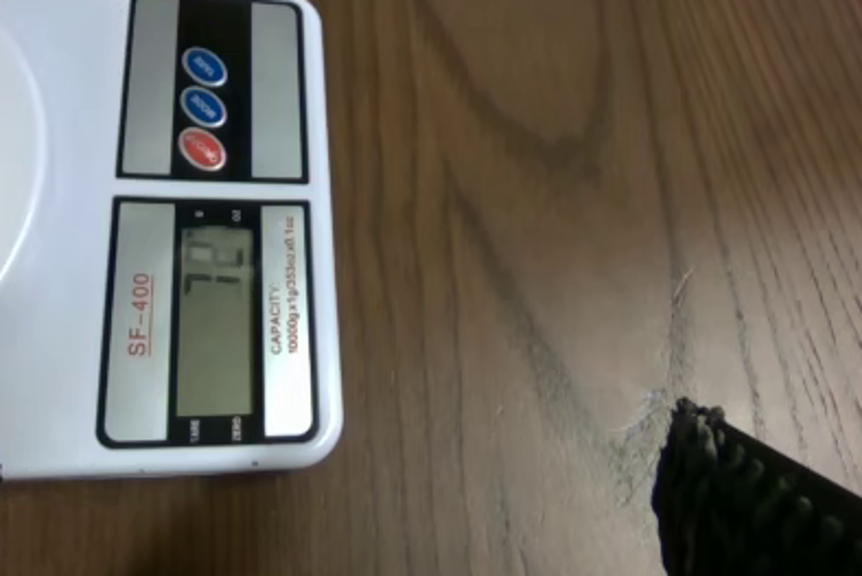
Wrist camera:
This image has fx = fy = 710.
distance camera the scale display located at (208, 327)
(a) 88 millimeters
(b) 191 millimeters
b
Find the true width of the scale display located at (208, 327).
(a) 27 millimeters
(b) 54 millimeters
(c) 13 millimeters
b
